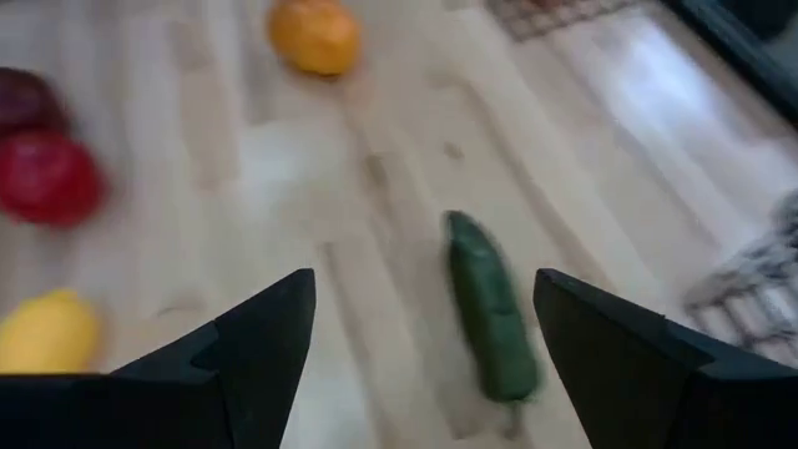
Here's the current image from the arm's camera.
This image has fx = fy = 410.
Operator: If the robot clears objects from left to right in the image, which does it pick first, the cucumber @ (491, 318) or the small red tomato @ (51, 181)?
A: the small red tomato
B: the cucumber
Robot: A
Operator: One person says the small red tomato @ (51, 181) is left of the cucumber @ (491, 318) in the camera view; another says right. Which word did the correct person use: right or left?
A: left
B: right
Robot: A
